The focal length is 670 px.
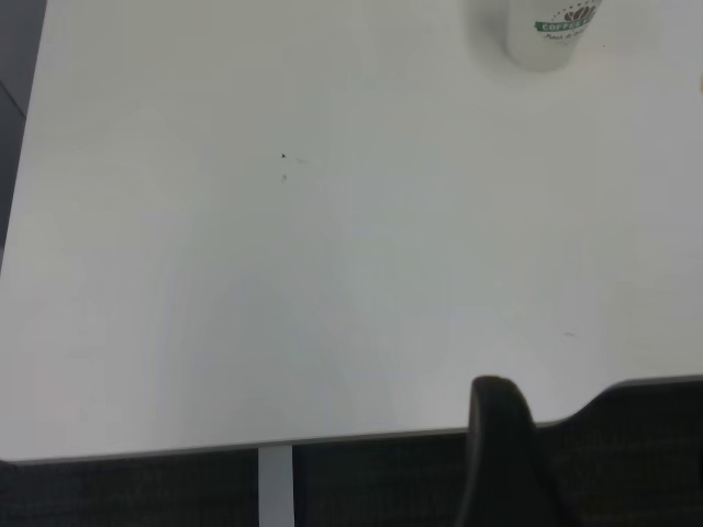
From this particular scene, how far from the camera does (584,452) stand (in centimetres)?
129.1

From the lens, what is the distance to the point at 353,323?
499 millimetres

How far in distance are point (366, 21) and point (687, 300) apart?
366mm

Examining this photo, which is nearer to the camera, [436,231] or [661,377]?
[661,377]

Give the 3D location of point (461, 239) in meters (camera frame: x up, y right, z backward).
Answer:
(0.025, 0.081, -0.528)

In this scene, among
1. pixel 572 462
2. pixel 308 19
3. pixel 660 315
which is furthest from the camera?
pixel 572 462

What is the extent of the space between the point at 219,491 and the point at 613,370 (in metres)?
1.016

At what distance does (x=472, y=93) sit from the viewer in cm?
58.7

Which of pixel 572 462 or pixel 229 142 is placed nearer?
pixel 229 142

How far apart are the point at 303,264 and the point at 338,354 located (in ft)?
0.257

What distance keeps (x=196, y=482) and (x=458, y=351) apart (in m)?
0.989

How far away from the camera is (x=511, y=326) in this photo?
19.56 inches

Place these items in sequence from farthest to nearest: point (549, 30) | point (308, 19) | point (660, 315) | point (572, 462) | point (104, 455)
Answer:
point (572, 462) > point (308, 19) > point (549, 30) > point (660, 315) > point (104, 455)

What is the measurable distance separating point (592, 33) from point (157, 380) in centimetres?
47.8

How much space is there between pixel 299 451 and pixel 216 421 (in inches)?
35.25

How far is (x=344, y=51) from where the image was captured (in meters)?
0.609

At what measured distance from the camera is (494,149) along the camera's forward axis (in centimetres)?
56.3

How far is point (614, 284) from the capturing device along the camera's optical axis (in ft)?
1.671

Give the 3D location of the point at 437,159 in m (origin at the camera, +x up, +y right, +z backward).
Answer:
(0.093, 0.065, -0.559)

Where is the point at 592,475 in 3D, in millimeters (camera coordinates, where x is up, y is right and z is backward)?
(-384, 438, -1273)

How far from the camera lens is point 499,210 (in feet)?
1.766

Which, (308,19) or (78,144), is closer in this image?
(78,144)

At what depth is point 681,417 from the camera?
1316 mm
